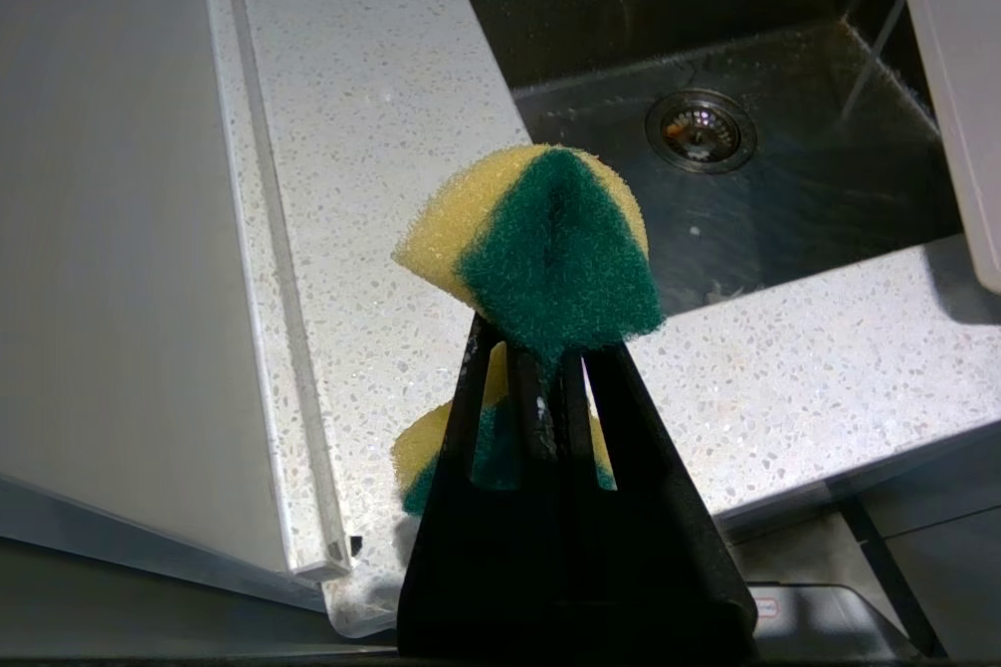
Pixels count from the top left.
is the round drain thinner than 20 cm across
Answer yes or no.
Yes
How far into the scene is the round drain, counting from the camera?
Approximately 69.2 cm
